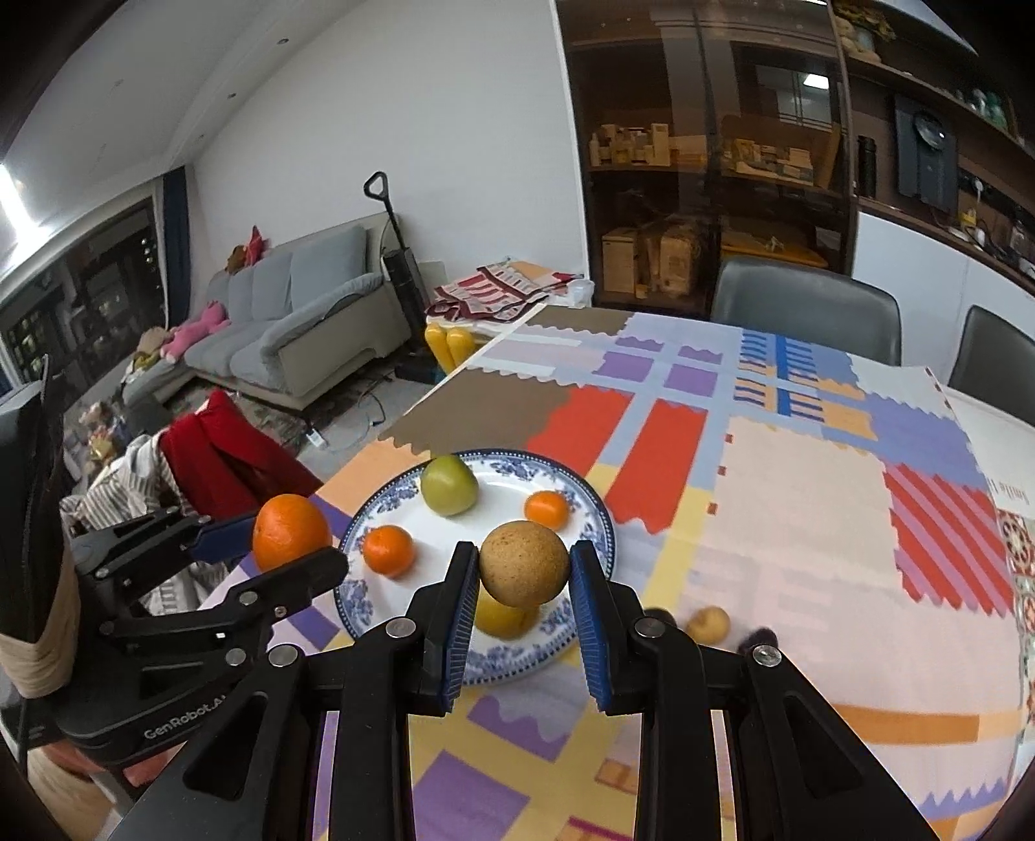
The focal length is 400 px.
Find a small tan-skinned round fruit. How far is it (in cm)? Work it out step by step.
Location: (522, 561)
Endpoints: (524, 520), (524, 609)
Span in pixels = 609 - 520 = 89 px
Actual span ≈ 2.6 cm
Depth = focal length · actual span / span in pixels = 400 · 2.6 / 89 = 11.7 cm
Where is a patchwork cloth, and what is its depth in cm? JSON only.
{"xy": [803, 489], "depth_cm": 29.6}
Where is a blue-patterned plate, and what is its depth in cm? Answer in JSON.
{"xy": [368, 597], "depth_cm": 26.5}
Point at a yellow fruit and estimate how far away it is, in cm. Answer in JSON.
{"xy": [497, 620], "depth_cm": 21.6}
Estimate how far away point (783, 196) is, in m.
0.85
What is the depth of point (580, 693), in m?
0.21
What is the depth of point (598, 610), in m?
0.08
